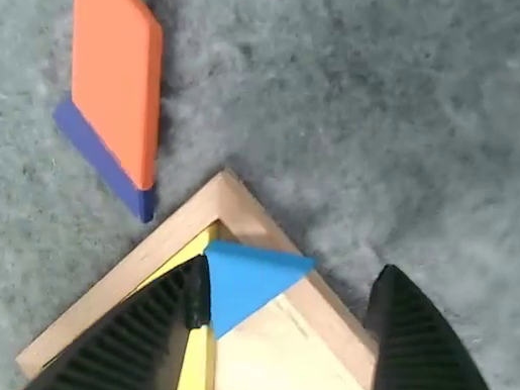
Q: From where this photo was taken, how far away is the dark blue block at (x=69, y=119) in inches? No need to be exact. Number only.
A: 6
